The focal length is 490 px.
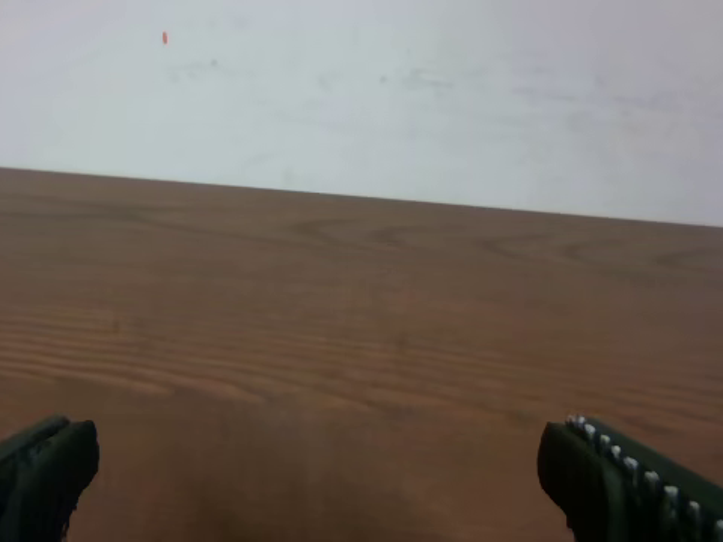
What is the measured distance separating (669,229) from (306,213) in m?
0.45

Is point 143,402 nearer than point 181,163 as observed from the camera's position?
Yes

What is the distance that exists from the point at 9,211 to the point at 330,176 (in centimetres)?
35.7

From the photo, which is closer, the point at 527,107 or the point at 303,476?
the point at 303,476

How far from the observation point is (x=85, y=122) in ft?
1.83

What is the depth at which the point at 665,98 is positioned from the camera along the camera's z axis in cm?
57.1

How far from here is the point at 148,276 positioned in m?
0.42

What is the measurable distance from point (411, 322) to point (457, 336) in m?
0.04

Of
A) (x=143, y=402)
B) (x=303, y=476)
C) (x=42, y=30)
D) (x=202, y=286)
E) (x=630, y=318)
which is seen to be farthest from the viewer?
(x=42, y=30)

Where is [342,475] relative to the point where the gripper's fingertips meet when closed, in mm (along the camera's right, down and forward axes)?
(-2, 82, 181)

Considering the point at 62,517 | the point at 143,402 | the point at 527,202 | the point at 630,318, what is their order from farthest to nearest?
the point at 527,202, the point at 630,318, the point at 143,402, the point at 62,517

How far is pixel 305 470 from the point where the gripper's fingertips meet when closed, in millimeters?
198

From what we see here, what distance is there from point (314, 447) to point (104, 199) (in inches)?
16.00

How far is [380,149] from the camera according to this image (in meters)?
0.59

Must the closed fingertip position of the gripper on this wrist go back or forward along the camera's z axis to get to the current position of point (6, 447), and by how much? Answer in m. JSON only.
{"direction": "back", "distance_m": 0.022}

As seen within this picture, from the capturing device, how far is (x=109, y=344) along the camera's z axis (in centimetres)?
34.0

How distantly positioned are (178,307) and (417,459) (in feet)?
0.72

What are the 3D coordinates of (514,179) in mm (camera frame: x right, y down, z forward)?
(186, -112, 616)

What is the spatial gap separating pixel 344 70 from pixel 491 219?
0.24 metres

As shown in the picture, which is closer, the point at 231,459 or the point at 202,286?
the point at 231,459

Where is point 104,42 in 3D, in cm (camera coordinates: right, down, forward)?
(-28.4, -25.2, 51.5)

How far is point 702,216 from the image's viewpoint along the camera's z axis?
0.65 metres

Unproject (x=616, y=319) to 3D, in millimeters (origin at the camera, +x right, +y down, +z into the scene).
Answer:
(222, 43, 445)

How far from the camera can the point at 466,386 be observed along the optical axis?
13.78 inches

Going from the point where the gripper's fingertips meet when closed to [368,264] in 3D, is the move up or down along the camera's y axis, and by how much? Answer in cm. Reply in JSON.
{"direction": "up", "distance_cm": 4.0}

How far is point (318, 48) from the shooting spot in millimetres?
528

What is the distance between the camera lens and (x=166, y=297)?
1.296ft
